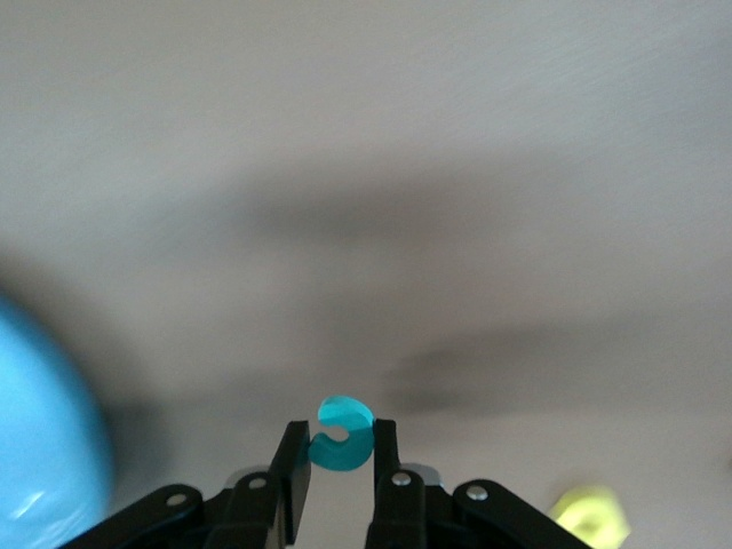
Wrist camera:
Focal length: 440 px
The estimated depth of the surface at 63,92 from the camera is 175 mm.
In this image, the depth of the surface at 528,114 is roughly 150 mm.
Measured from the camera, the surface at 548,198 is 158 mm away.
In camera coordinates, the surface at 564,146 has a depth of 152 mm.
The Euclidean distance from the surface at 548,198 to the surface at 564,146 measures 18 mm.
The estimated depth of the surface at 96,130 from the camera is 178 mm.
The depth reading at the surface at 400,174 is 164 mm.
